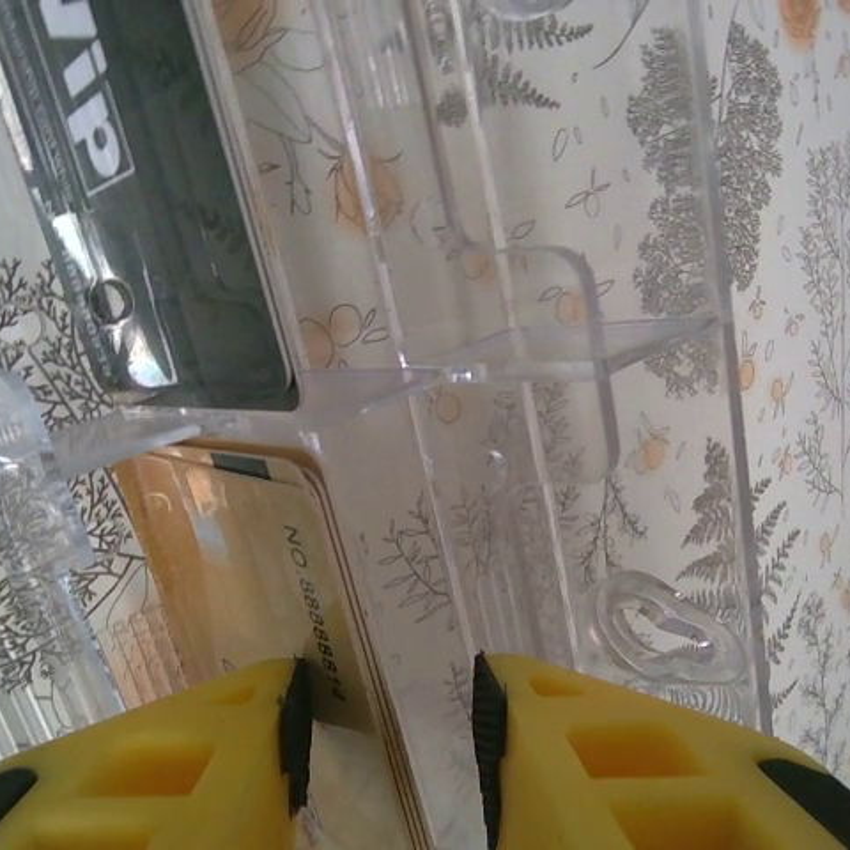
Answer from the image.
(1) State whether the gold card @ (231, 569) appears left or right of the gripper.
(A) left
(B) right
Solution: (A) left
